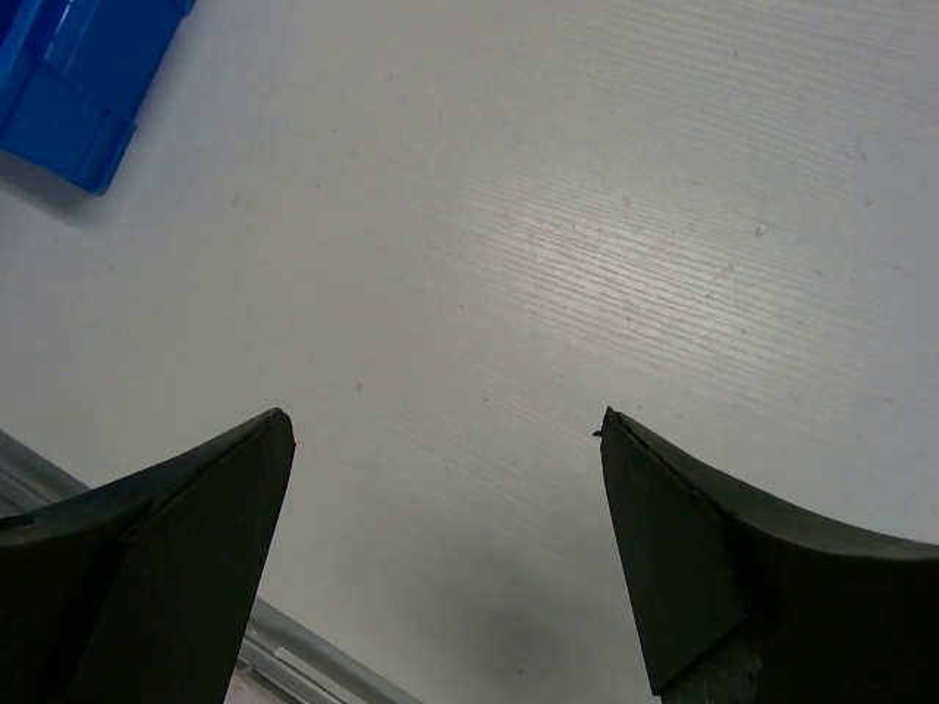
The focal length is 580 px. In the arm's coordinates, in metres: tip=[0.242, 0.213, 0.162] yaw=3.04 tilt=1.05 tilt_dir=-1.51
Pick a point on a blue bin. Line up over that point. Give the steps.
Blue bin: at (79, 59)
Where the gripper would land: (537, 432)
Error right in the picture ≈ -0.255 m
Error up in the picture ≈ 0.212 m
Picture right, in the arm's axes = (cos(yaw), sin(yaw)) = (cos(3.04), sin(3.04)) = (-0.995, 0.101)
Picture up, in the arm's axes = (-sin(yaw), cos(yaw)) = (-0.101, -0.995)
Move = error right · picture right + error up · picture up = -0.255 · (-0.995, 0.101) + 0.212 · (-0.101, -0.995) = (0.232, -0.237) m
Target = tip + move = (0.242, 0.213) + (0.232, -0.237) = (0.474, -0.024) m
Length of the move = √(0.232² + (-0.237)²) = 0.332 m
Lined up before the move (within 0.02 m)? 0.332 ≥ 0.02, so no
